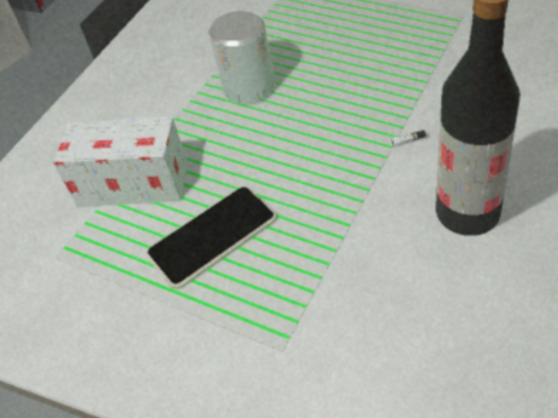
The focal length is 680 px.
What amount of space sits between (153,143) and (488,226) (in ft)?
1.293

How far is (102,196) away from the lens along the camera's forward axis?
851mm

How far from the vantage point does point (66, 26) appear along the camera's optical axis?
2745 mm

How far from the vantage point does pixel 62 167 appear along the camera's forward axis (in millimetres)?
812

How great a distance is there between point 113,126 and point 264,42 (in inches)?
8.67

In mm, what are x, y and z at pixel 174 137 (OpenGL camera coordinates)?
(-125, 87, -836)

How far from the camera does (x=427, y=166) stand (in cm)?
83.7

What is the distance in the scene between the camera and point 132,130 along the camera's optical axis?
822 millimetres

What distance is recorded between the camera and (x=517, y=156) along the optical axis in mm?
827

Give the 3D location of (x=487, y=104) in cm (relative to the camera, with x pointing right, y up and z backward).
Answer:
(19.3, 9.6, -61.3)

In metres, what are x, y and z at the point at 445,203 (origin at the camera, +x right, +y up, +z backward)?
(0.184, 0.006, -0.745)

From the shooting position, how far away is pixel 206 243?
79.9cm

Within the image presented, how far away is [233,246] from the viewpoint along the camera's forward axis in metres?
0.791

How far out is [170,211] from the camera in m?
0.845

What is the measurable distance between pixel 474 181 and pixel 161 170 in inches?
14.02
